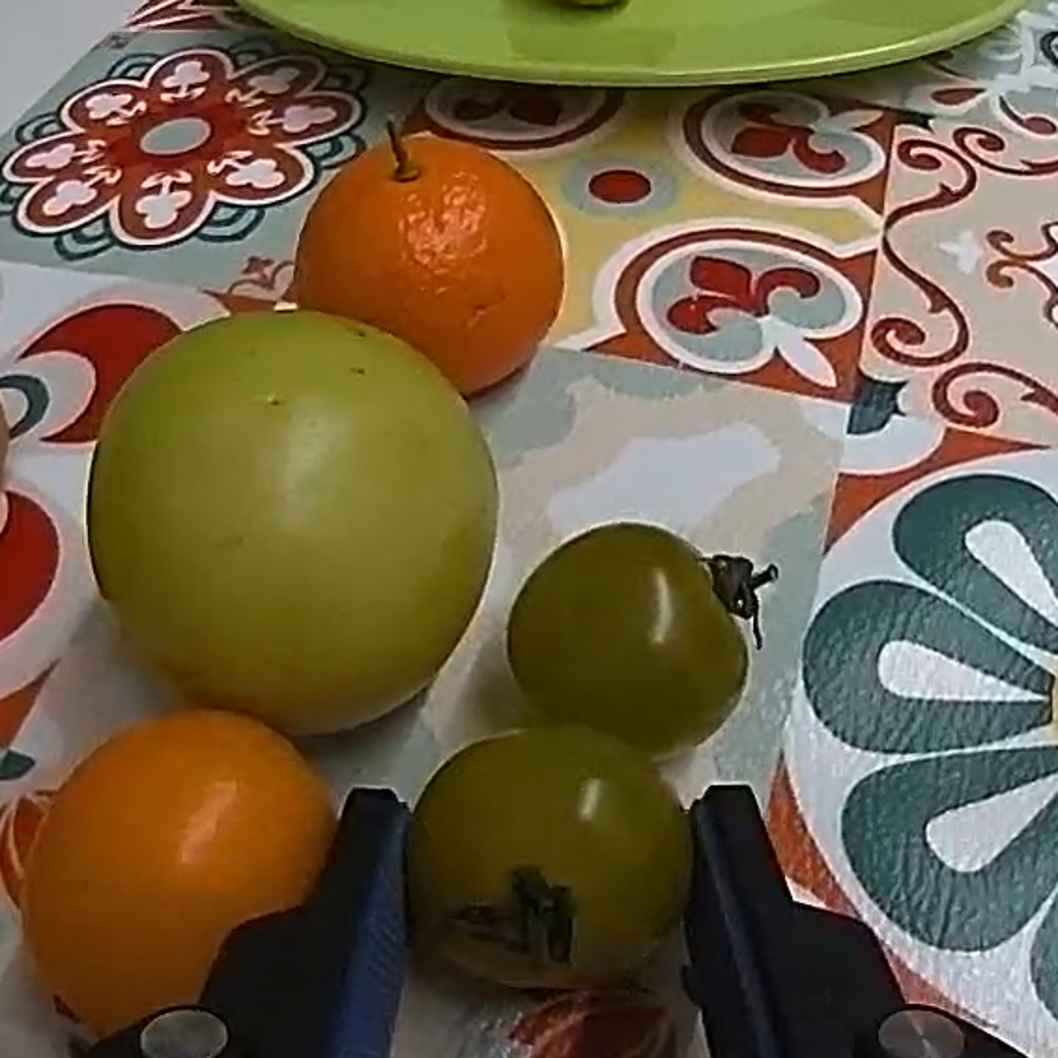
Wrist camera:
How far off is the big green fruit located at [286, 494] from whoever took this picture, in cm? 11.5 centimetres
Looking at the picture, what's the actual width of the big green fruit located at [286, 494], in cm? 4.6 centimetres
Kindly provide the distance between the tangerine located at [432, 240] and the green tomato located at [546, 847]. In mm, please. 88 millimetres
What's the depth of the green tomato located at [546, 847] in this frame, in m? 0.108 metres
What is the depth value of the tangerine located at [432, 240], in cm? 15.8 centimetres
